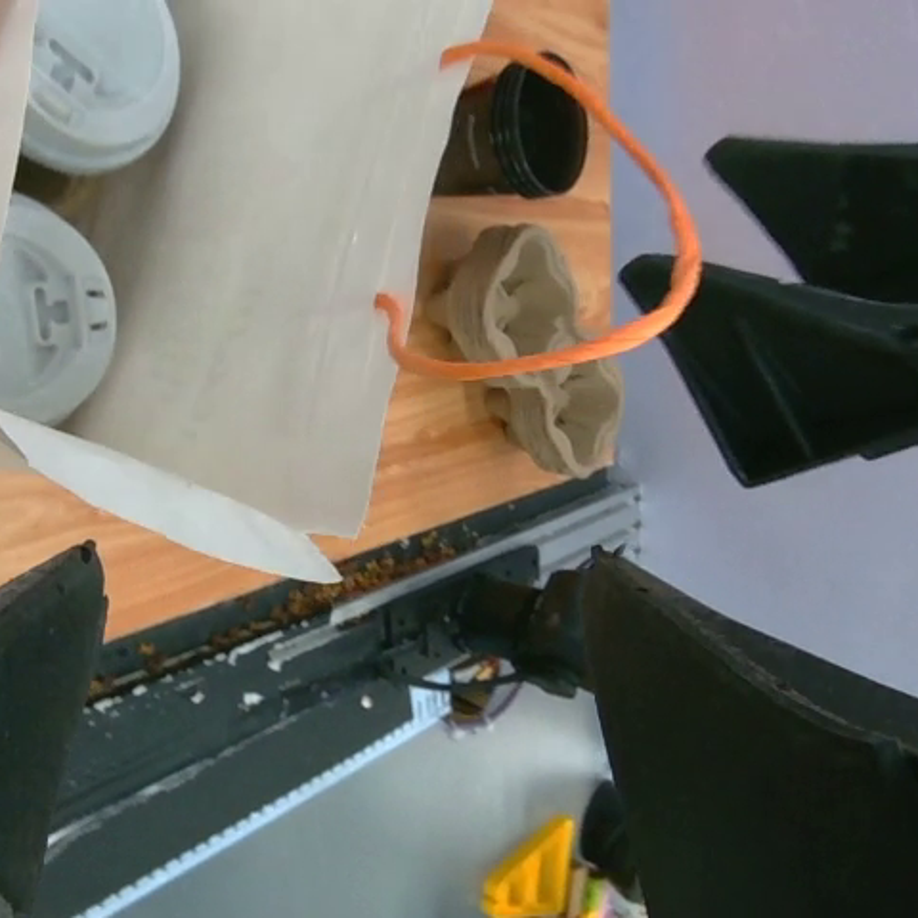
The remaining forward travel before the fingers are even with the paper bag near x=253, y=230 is 16.1 centimeters.
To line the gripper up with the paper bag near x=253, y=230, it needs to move 3.2 centimeters to the left.
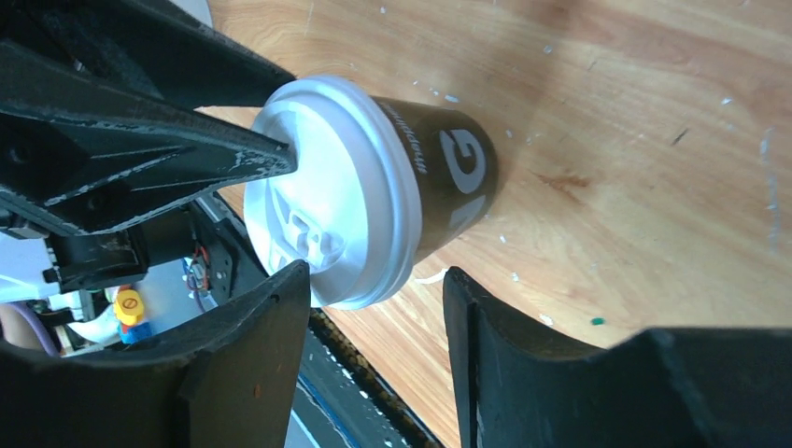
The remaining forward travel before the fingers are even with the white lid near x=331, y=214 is 1.0 centimeters.
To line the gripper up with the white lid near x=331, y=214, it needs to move 1.5 centimeters to the left.
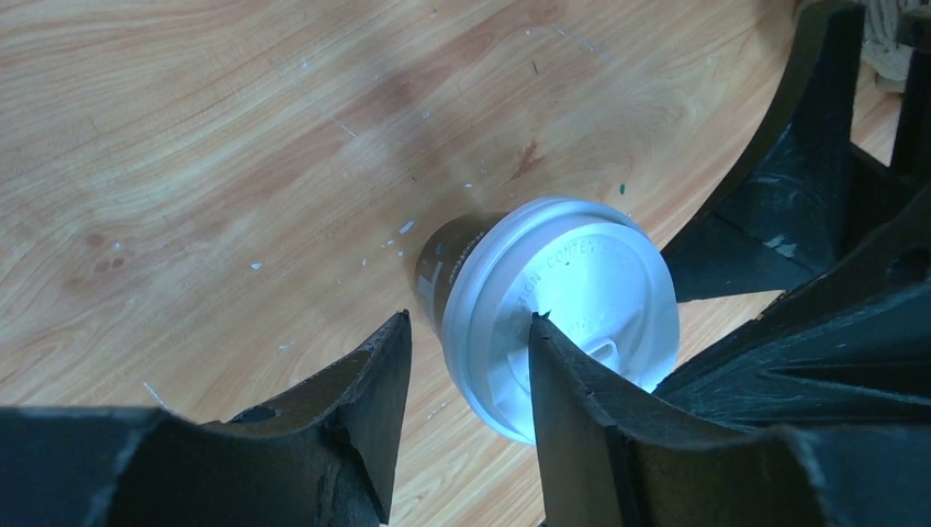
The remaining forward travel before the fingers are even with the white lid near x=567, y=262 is 1.4 centimeters.
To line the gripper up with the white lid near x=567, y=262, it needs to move 3.0 centimeters to the right.
